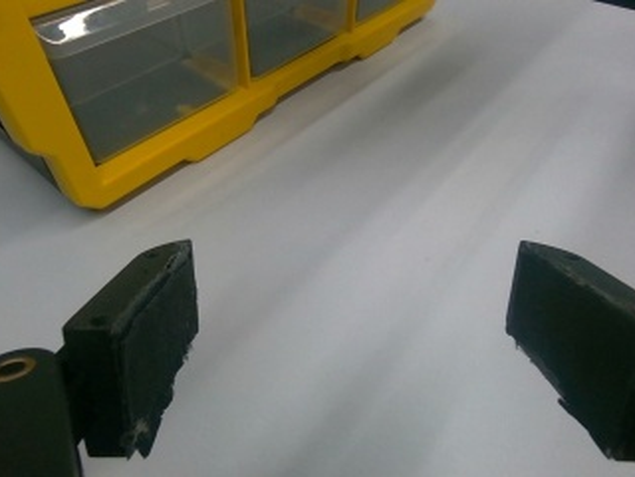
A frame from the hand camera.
farther from camera: pixel <310, 42> than pixel <262, 283>? (Y/N) Y.
What is the depth separation between pixel <544, 350> and pixel <437, 215>, the farther of the two? Tell me briefly. The gap is 18.9 cm.
Depth of pixel <179, 263> from the viewer? Tell me briefly. Pixel <179, 263> sits about 8.5 cm away.
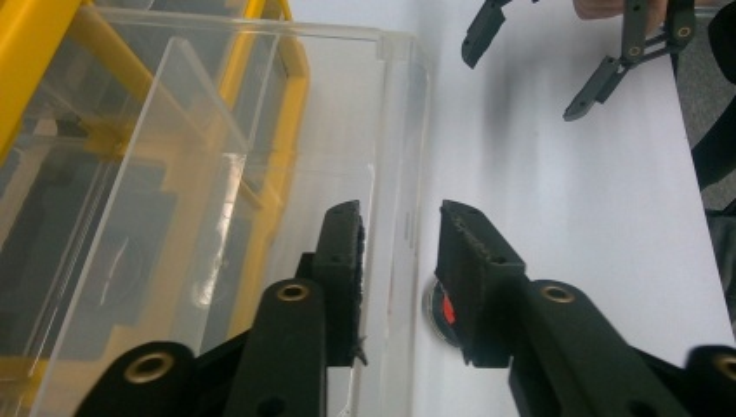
farther from camera: pixel <299, 313> than pixel <471, 103>? (Y/N) N.
What is the depth separation between pixel <599, 98> and pixel <618, 124>, the farther of the two? Tell me briefly. The gap is 9.7 cm.
Depth of pixel <528, 174> from the viewer? Tell me briefly. Pixel <528, 174> sits about 30.8 cm away.
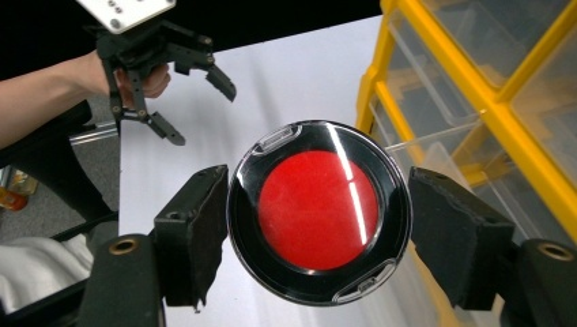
farther from camera: pixel <295, 169> than pixel <51, 211>? (Y/N) N.
What is the depth separation between pixel <421, 111> and pixel <101, 221>, the farther of the two? Tell me briefly. The gap is 31.9 cm.
Depth of pixel <310, 196> from the viewer? Tell me briefly. Pixel <310, 196> sits about 8.7 cm away.
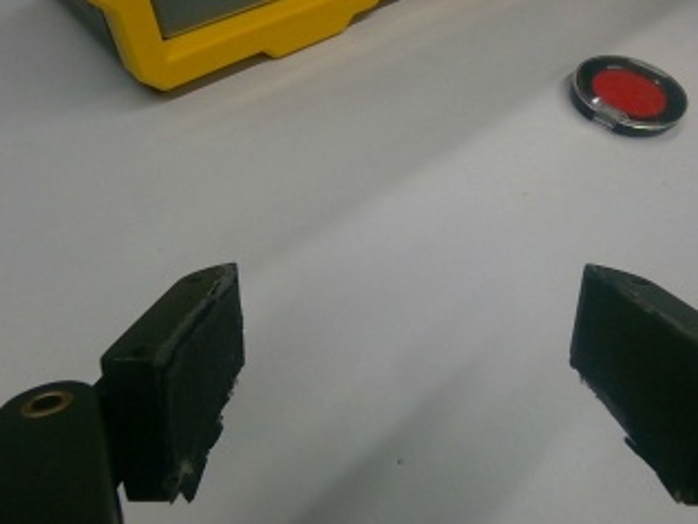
farther from camera: pixel <608, 239> than pixel <219, 374>? (Y/N) Y.
Depth of pixel <180, 452> from the viewer? Tell me briefly. Pixel <180, 452> sits about 7.0 cm away.
